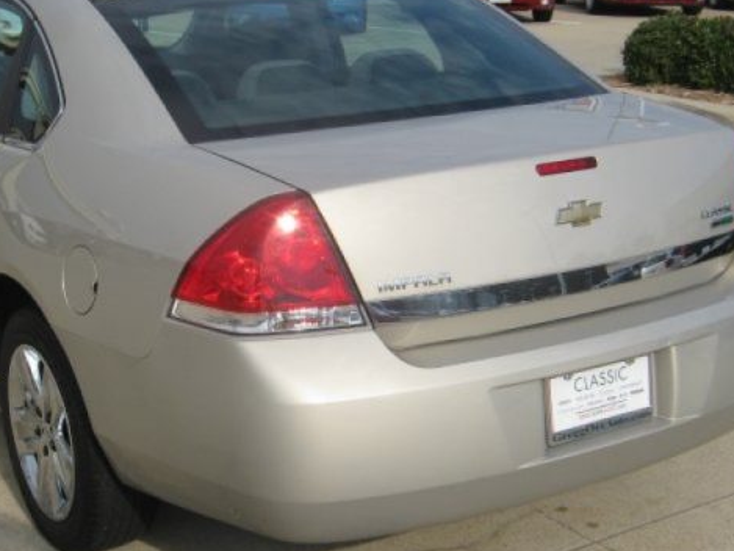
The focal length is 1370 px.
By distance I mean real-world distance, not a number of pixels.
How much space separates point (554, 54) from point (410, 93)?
2.56 feet

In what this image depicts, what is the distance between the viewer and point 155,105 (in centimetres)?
359

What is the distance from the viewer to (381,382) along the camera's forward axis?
10.0ft

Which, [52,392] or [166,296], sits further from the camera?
[52,392]

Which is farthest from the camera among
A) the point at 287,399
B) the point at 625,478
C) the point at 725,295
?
the point at 625,478

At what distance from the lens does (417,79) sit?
13.2 ft

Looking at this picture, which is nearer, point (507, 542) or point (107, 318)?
point (107, 318)

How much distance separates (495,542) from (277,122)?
136 centimetres

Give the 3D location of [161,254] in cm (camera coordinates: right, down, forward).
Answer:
(-48, -5, 319)

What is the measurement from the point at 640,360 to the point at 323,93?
3.78ft

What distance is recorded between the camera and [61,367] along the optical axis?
11.8 feet

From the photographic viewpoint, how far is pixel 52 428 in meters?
3.76

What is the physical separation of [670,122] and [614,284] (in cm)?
60

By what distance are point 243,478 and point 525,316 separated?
2.54ft

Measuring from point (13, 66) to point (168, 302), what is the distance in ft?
4.26

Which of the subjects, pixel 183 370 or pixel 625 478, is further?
pixel 625 478

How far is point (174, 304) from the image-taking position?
3.14m

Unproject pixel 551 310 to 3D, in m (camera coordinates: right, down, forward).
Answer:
(0.44, 0.09, 3.34)

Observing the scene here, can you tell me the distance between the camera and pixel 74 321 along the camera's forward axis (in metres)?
3.45

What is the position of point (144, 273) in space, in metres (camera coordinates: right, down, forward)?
(-0.52, -0.01, 3.22)

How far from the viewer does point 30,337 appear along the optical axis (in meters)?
3.74

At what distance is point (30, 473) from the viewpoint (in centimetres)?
397

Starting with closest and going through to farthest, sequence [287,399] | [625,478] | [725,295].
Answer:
[287,399] → [725,295] → [625,478]
